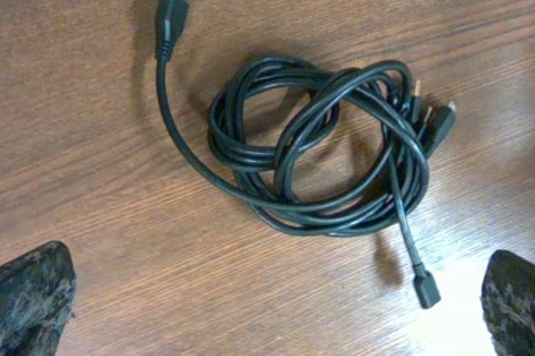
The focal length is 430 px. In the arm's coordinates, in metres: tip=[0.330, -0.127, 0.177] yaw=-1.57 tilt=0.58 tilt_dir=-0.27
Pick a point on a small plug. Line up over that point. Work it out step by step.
Small plug: at (173, 7)
Spot straight below the gripper: (234, 199)
Offset right in the image ≈ -0.042 m
Offset up in the image ≈ 0.120 m
Image right, in the arm's axes = (cos(yaw), sin(yaw)) = (cos(-1.57), sin(-1.57)) = (0.001, -1.000)
Image up, in the arm's axes = (-sin(yaw), cos(yaw)) = (1.000, 0.001)
Move = offset right * image right + offset up * image up = -0.042 * (0.001, -1.000) + 0.120 * (1.000, 0.001) = (0.120, 0.042) m
New position = tip + move = (0.330, -0.127) + (0.120, 0.042) = (0.450, -0.085) m
Length of the move = sqrt(0.120^2 + 0.042^2) = 0.127 m
Lined up to begin with (within 0.02 m)? 0.127 >= 0.02, so no
